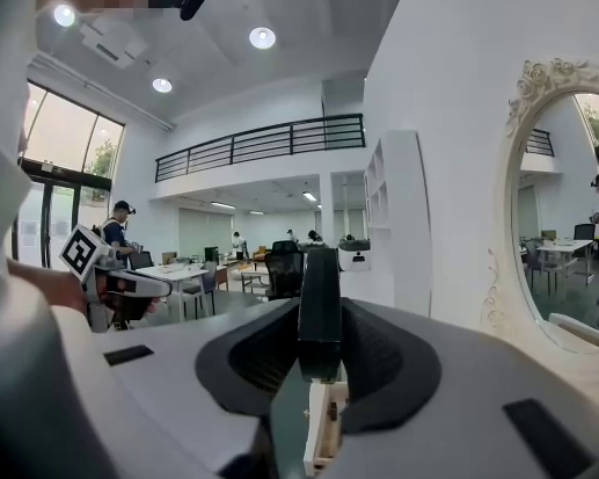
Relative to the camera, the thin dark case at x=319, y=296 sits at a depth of 0.3 feet.
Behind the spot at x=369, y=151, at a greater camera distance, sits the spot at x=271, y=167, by 2.2 feet.
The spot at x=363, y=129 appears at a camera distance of 10.2 feet.
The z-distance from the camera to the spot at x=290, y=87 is 11.7 feet.
